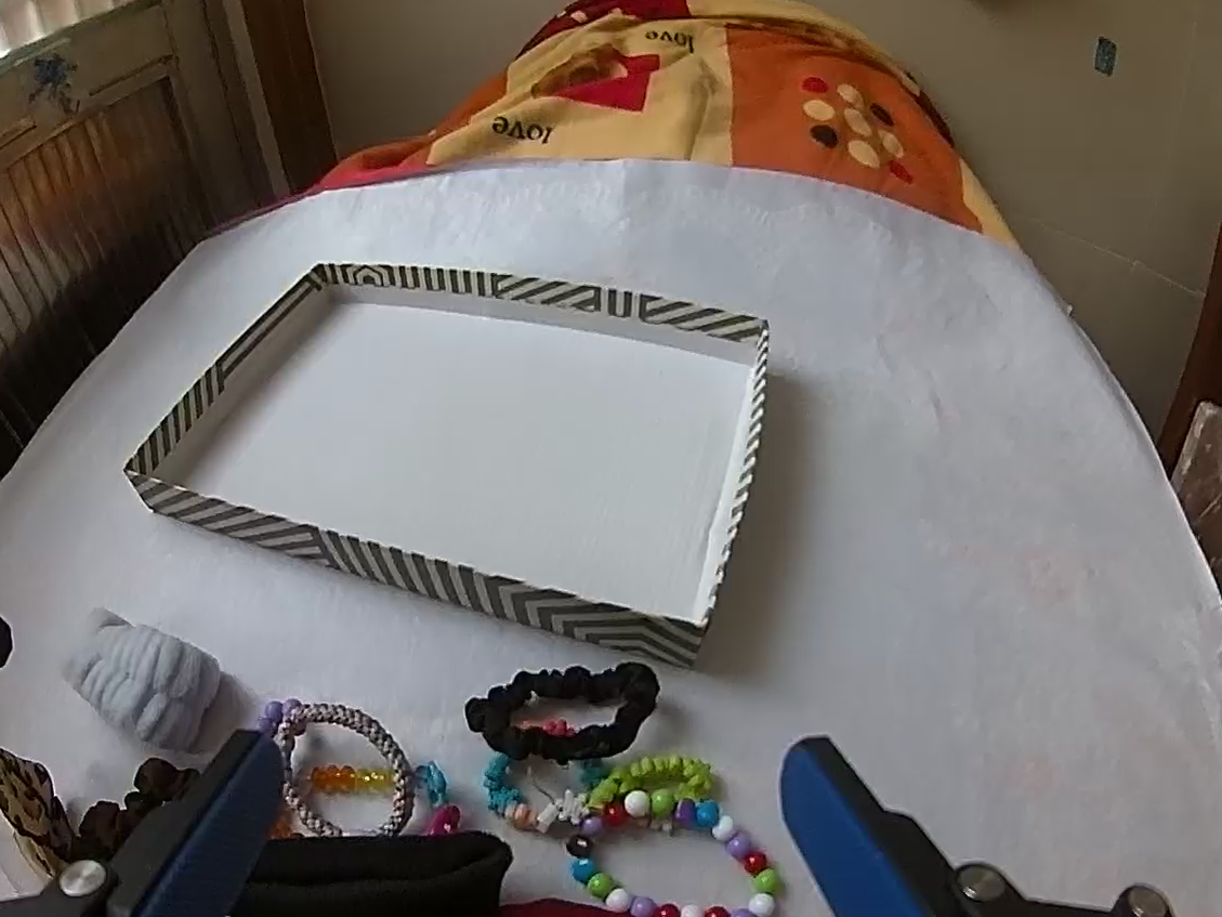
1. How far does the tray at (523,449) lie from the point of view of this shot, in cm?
36.2 cm.
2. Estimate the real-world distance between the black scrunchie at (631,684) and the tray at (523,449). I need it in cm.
16.1 cm.
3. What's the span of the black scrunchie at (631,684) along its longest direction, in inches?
2.9 in.
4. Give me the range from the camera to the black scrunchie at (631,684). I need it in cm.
25.0 cm.
